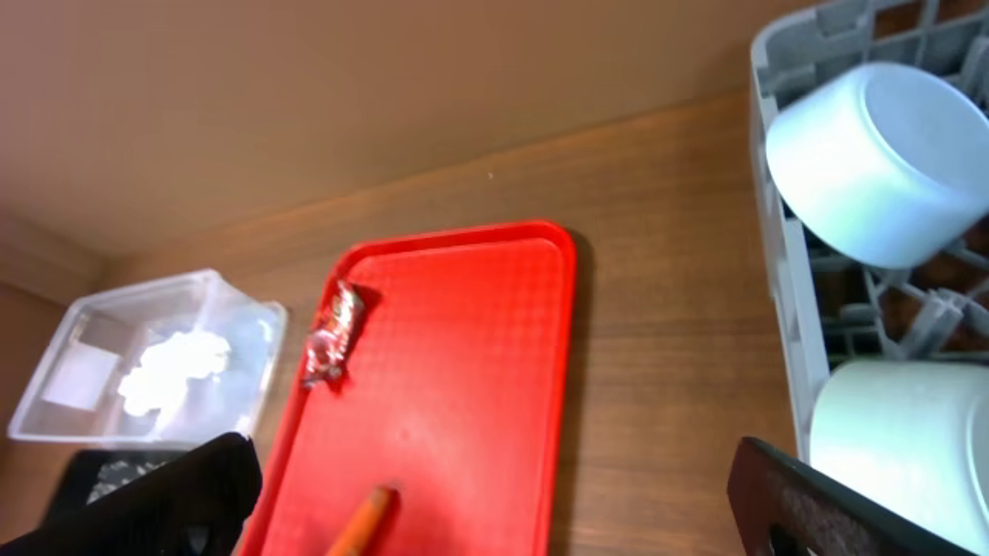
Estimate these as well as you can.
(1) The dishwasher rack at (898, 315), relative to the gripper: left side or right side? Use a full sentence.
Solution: Horizontally, the dishwasher rack at (898, 315) is offset from the gripper to the right.
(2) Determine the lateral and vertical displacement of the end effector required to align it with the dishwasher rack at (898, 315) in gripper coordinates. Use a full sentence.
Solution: It's 258 mm right and 82 mm down in the gripper's frame.
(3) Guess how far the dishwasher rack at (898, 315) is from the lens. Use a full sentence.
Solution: The scene depth at the dishwasher rack at (898, 315) is 314 mm.
